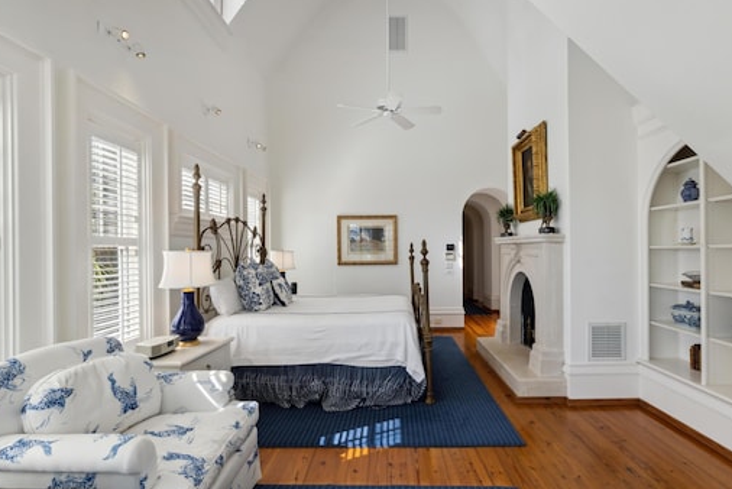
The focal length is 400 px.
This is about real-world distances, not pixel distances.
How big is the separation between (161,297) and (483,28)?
19.3 feet

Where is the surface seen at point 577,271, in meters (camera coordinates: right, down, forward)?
(1.86, 0.24, 3.40)

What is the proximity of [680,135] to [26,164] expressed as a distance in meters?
3.45

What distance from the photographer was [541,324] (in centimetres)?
363

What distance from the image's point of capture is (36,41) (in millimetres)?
2391

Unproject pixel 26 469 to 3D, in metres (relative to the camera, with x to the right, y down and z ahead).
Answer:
(-1.18, 0.79, 1.49)

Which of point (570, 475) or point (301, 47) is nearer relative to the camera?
point (570, 475)

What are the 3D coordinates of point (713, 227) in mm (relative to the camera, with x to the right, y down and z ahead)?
(2512, -120, 2739)

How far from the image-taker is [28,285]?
228cm

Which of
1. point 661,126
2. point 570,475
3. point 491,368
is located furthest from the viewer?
point 491,368

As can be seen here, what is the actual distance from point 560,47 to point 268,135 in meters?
4.72

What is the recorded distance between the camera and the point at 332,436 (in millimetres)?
2950

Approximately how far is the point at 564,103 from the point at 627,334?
210cm

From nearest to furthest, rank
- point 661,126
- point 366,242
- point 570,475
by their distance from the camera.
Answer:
point 570,475 < point 661,126 < point 366,242

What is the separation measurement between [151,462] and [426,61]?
684cm

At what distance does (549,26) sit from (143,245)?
412 cm

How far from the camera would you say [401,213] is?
270 inches

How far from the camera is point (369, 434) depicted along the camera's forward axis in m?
2.94

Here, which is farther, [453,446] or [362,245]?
[362,245]

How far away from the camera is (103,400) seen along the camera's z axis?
1.87 meters

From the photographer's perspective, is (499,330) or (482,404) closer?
(482,404)

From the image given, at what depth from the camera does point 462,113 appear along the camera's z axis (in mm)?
6813

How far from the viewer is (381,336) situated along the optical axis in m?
3.42
